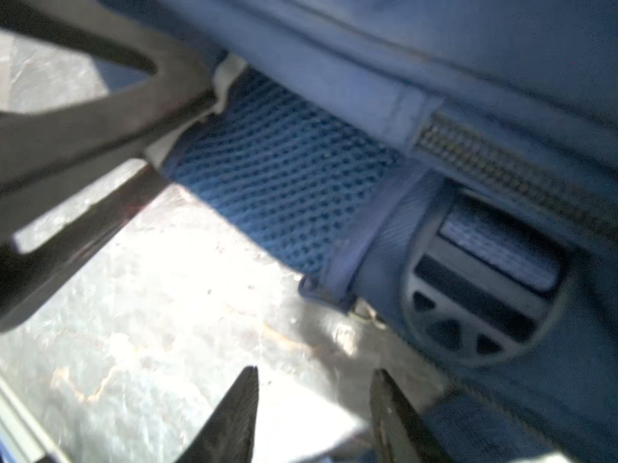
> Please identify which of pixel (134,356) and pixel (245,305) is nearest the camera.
pixel (245,305)
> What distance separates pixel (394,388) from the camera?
79 millimeters
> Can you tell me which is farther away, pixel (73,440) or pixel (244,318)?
pixel (73,440)
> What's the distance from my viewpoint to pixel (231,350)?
138 millimeters
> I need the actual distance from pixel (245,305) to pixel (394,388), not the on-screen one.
80 millimeters
